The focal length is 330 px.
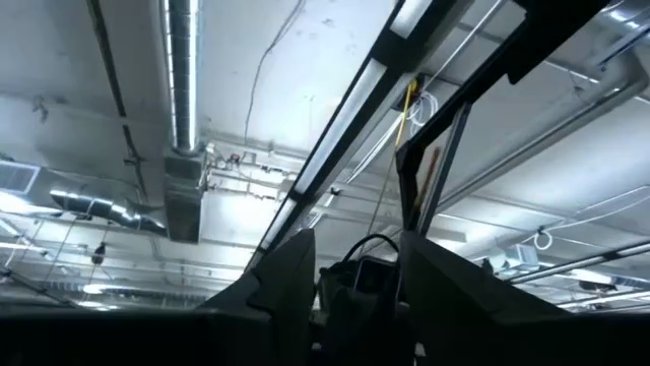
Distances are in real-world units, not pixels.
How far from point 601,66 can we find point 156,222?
12.665ft

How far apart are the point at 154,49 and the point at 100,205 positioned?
1928 millimetres

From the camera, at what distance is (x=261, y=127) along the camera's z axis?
243.4 cm

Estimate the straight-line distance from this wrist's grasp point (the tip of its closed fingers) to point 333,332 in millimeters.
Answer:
175

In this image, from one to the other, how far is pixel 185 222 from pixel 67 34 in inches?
70.48

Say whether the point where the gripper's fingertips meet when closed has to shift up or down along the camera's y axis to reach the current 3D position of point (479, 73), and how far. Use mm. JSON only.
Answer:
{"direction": "up", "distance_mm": 228}

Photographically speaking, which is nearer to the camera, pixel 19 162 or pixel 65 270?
pixel 19 162

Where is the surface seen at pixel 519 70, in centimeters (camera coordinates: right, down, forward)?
(33.1, -19.9, 56.3)

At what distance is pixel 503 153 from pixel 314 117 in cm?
148.4

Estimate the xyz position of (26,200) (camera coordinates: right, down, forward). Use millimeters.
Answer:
(-2585, 127, 2794)

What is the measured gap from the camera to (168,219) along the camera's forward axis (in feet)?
10.297

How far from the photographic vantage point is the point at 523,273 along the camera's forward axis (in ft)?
13.575

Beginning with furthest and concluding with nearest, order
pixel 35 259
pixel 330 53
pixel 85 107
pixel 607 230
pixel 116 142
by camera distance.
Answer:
1. pixel 35 259
2. pixel 607 230
3. pixel 116 142
4. pixel 85 107
5. pixel 330 53

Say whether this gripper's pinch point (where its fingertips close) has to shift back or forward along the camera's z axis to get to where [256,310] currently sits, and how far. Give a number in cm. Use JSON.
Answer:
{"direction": "back", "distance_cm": 5.1}

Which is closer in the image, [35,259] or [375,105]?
[375,105]

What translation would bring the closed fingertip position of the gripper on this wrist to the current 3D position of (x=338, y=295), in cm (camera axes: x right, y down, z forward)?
(-0.1, 7.2, 16.5)

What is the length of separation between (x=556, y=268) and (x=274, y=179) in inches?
140.23

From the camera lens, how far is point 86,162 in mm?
2853

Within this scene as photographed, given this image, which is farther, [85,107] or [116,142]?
[116,142]

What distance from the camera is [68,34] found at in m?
1.870

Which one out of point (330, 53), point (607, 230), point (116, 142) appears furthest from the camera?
point (607, 230)

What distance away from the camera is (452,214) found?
334.5 cm

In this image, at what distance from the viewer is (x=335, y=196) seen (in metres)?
3.145

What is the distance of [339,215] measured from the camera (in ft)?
11.035

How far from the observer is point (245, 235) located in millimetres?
3775

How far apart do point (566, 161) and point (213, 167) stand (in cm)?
287.5

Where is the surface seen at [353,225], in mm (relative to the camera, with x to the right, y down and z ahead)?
(277, 418, 3523)
